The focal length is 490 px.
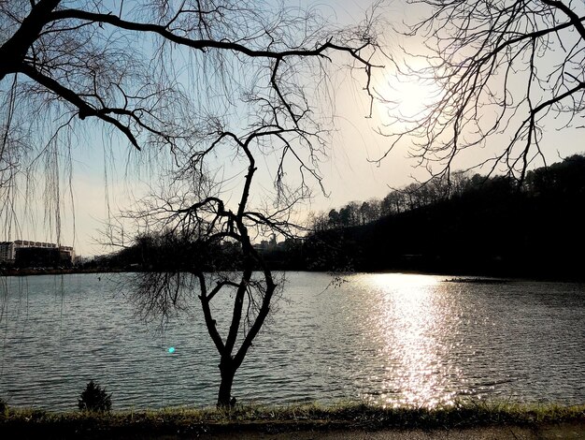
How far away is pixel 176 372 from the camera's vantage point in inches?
928

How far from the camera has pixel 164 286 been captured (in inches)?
506

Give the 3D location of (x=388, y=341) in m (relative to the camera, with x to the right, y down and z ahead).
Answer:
(6.71, 8.48, 34.56)

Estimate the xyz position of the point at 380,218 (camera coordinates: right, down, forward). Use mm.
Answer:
(13022, -207, 72750)

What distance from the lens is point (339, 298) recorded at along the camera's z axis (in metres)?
72.5

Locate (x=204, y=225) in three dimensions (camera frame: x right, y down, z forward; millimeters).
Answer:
(-2254, 131, 12594)

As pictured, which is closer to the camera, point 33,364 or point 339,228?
point 339,228

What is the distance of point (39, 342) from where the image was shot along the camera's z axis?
32688 millimetres

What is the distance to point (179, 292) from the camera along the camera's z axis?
14.6m

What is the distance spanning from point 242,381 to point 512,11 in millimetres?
19498

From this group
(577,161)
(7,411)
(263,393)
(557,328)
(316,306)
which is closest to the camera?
(7,411)

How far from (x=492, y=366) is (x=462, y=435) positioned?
2287cm

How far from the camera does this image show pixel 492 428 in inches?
210

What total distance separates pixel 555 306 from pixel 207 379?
4125 cm

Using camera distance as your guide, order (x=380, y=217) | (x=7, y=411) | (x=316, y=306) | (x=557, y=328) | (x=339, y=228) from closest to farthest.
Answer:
(x=7, y=411), (x=339, y=228), (x=557, y=328), (x=316, y=306), (x=380, y=217)

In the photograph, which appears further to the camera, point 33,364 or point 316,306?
point 316,306

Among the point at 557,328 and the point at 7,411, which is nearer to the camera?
the point at 7,411

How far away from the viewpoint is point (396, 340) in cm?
3509

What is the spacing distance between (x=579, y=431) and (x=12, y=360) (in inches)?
1125

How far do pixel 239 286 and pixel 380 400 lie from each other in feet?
31.1

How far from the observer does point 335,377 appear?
74.9ft

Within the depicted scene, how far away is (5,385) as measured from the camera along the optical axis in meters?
21.5

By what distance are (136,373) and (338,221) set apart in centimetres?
1572
